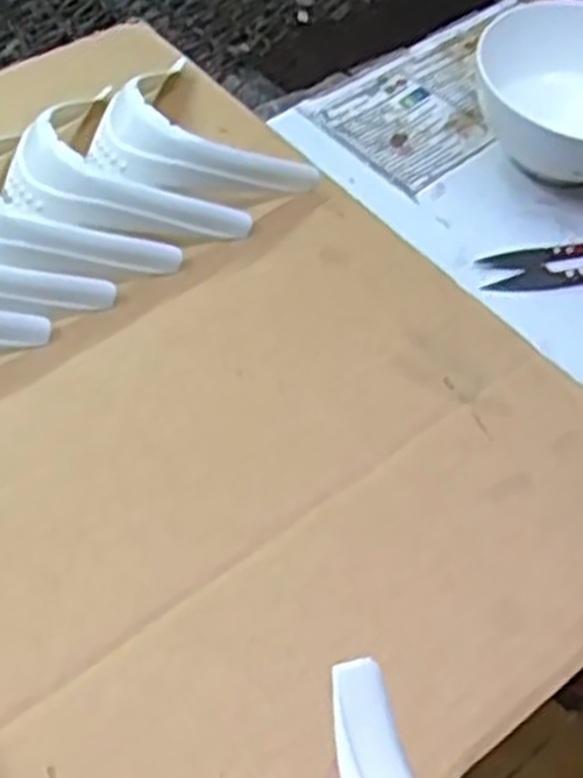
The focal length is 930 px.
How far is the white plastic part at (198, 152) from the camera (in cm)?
40.9
